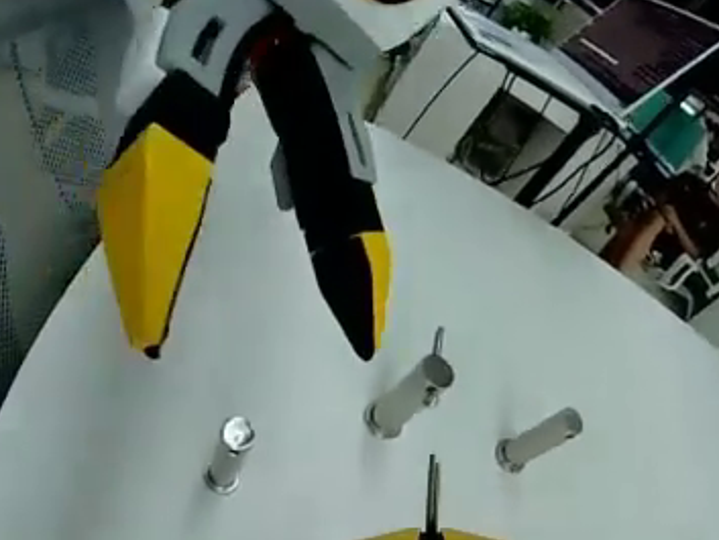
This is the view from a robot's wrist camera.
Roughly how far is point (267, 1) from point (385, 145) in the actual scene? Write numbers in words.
thirty-eight centimetres
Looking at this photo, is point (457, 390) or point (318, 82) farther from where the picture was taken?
point (457, 390)
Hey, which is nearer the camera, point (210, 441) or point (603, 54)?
point (210, 441)
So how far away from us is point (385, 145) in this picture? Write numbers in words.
fifty-one centimetres
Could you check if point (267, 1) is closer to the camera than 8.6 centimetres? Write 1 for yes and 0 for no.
0
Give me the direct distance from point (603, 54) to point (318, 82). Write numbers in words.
sixty-nine centimetres
